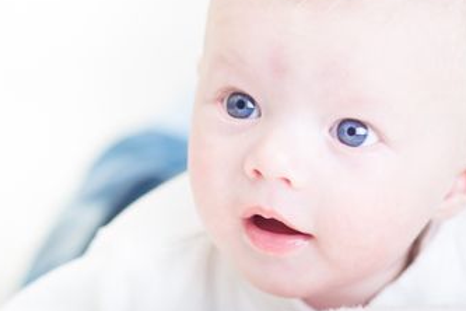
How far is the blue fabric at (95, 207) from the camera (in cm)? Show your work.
Edge pixels: (24, 278), (187, 144)
Physical span ≈ 10.5 cm
Apparent span = √((187 - 24)² + (278 - 144)²) = 211 px
Focal length ≈ 1980 px
Depth = focal length · physical span / apparent span = 1980 · 10.5 / 211 = 98.5 cm
